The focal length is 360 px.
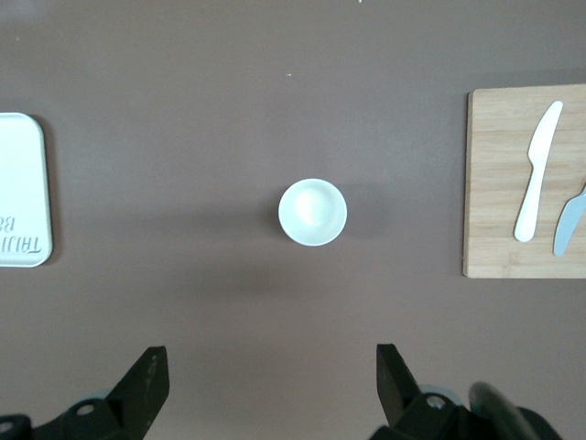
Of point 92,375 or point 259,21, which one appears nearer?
point 259,21

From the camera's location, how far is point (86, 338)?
0.530m

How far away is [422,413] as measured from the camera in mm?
99

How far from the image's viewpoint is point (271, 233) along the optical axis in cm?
48.7

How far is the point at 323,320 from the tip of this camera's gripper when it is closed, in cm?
34.2

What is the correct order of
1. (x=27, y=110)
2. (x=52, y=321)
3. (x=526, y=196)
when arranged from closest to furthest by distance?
(x=526, y=196) → (x=27, y=110) → (x=52, y=321)

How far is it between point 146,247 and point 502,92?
20.10 inches

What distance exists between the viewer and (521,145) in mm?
432

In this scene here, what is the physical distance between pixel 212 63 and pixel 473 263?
431 millimetres

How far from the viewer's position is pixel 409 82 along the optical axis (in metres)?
0.450

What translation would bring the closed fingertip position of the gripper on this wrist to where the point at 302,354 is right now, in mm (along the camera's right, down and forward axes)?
(21, 128, 337)

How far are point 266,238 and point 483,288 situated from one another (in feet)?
0.978

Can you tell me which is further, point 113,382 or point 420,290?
point 113,382

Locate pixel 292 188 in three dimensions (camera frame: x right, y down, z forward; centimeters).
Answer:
(-0.3, -3.7, 40.1)

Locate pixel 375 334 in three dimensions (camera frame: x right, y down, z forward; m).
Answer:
(0.112, 0.156, 0.489)

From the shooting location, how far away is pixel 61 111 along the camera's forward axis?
0.495 meters

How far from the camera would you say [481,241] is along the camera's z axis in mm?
451

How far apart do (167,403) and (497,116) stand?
23.81 inches

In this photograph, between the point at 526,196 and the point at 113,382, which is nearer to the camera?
the point at 526,196

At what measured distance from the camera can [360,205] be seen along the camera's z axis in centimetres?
47.3

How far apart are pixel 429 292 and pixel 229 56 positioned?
0.413 metres

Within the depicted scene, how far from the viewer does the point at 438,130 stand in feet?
1.486

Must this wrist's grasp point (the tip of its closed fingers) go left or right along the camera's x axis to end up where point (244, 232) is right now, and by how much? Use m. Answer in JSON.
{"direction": "left", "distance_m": 0.058}

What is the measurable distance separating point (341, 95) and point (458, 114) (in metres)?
0.150

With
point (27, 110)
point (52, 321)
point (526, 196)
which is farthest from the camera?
point (52, 321)

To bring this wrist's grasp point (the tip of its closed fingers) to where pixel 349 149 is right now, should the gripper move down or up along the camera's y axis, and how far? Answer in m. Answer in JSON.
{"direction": "up", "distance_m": 0.154}

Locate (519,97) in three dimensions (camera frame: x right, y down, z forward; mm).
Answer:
(273, -150, 426)
